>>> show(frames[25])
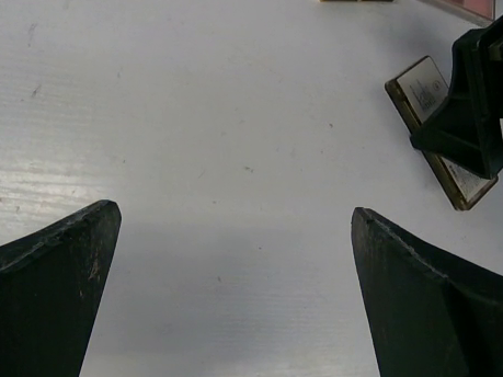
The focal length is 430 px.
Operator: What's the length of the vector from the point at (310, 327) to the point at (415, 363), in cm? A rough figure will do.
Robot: 22 centimeters
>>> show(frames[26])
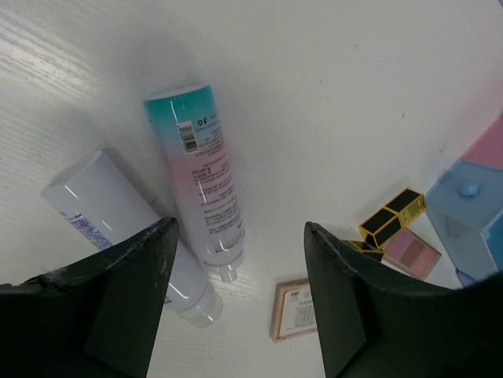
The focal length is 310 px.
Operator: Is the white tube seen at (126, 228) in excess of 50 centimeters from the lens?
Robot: No
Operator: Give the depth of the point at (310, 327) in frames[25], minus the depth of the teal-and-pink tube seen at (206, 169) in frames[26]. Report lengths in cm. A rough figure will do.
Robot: 11 centimeters
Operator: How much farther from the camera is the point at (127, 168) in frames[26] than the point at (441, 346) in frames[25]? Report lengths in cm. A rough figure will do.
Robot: 14 centimeters
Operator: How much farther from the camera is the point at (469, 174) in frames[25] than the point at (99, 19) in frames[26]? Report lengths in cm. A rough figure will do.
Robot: 18 centimeters
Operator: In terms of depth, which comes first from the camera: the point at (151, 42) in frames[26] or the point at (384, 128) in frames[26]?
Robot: The point at (151, 42) in frames[26]
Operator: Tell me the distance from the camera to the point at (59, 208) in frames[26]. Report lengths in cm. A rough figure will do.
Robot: 18 centimeters
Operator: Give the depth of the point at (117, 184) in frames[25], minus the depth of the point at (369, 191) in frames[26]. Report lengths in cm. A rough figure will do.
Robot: -6 centimeters
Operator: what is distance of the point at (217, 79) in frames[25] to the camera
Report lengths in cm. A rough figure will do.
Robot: 30 centimeters
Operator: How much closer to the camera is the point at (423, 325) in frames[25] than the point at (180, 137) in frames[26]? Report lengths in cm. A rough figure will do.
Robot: 10 centimeters
